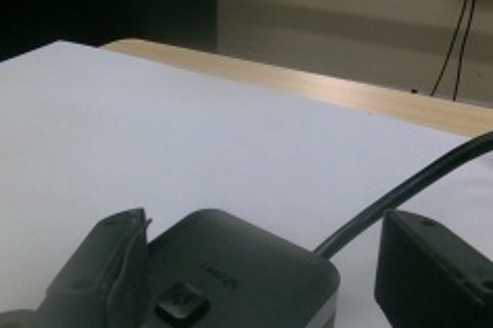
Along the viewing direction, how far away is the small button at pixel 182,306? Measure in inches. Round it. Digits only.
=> 5
